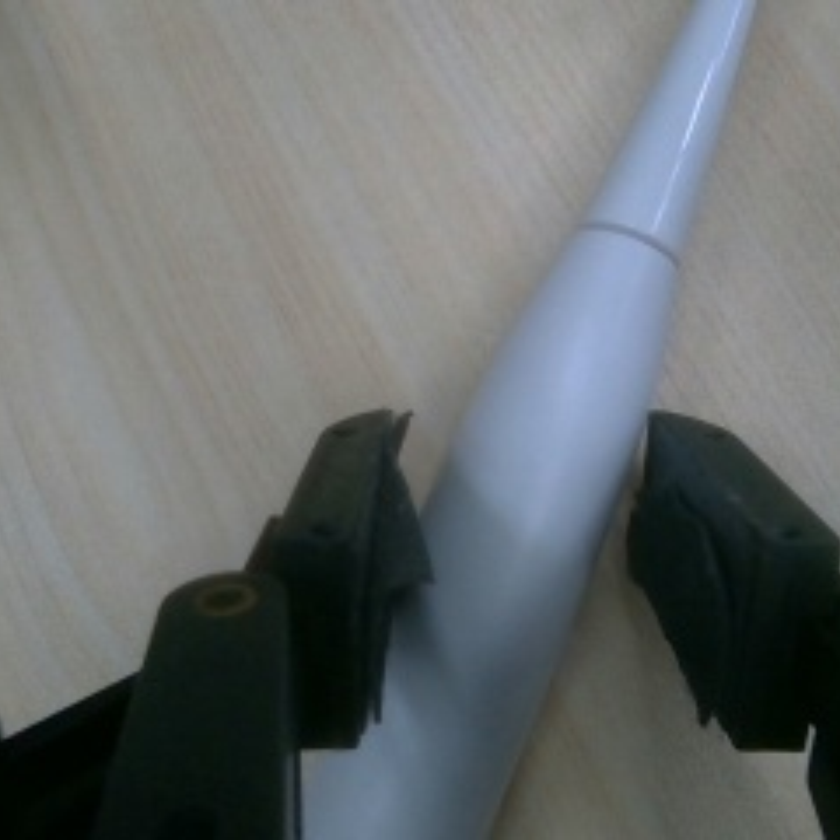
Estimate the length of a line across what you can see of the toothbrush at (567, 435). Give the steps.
Physical size ≈ 1.9 cm
Edge pixels: (476, 396), (627, 461)
Apparent size = √((627 − 476)² + (461 − 396)²) = 164 px
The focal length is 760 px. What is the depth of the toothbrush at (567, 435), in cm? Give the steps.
Distance = focal length × physical size / apparent size = 760 × 1.9 / 164 = 8.8 cm
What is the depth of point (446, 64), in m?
0.130
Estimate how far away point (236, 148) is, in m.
0.132
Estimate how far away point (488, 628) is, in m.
0.083
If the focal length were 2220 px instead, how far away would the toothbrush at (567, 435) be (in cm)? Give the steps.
Distance = focal length × physical size / apparent size = 2220 × 1.9 / 164 = 25.7 cm
